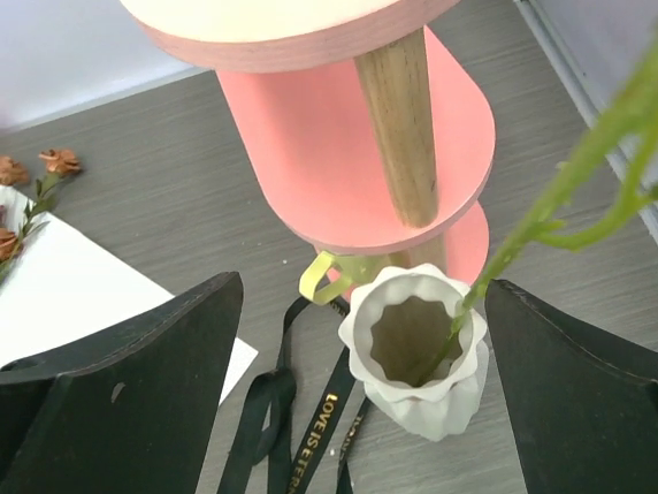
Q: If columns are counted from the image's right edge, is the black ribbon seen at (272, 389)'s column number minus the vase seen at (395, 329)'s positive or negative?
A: positive
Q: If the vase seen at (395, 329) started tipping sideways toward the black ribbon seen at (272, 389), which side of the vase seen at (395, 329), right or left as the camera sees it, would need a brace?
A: left
